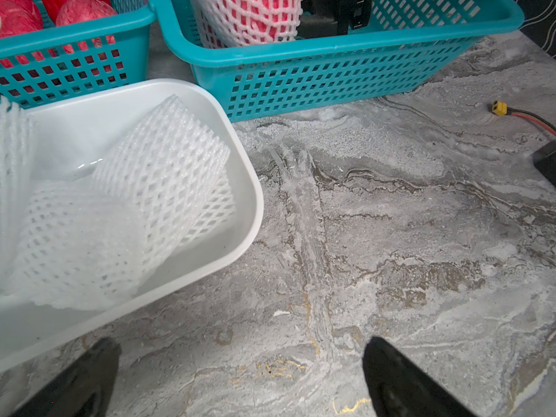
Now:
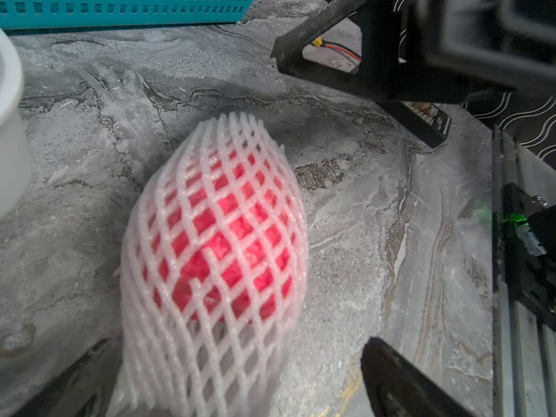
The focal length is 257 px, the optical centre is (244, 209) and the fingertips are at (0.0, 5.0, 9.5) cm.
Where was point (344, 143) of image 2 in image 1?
[498, 245]
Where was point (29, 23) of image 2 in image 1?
[249, 114]
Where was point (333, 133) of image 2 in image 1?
[486, 231]
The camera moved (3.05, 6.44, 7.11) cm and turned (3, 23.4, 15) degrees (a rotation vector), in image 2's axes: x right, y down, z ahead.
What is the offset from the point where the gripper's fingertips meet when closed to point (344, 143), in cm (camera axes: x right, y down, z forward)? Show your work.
In image 1: (498, 245)
Lens distortion: small, but non-square pixels can throw off triangulation
Estimated depth ≈ 28.0 cm
Right of the camera ≈ 11.0 cm
Down from the camera ≈ -6.8 cm
Offset = (right, down, depth) − fingertips = (11.0, -6.8, 28.0) − (0.0, 5.0, 9.5) = (11.0, -11.8, 18.5) cm
Between the fingers? no
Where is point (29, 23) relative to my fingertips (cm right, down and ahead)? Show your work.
In image 1: (249, 114)
Lens distortion: small
With the camera's turn undone = (249, 114) rotated by (-3, -23.4, -15) degrees = (115, 137)
Disparity in y = 137 − 23 = 114 px
Pixels from centre = 137 − 209 = -72 px
Depth = (focal length × move down − pixels from centre × move ahead) / disparity = (257 × 6.44 − (-72) × 7.11) / 114 = (1655.08 − (-511.92)) / 114 = 2167 / 114 = 19.0 cm
Right of the camera ≈ -15.9 cm
Down from the camera ≈ -12.9 cm
Offset = (right, down, depth) − fingertips = (-15.9, -12.9, 19.0) − (0.0, 5.0, 9.5) = (-15.9, -17.9, 9.5) cm
Between the fingers? no
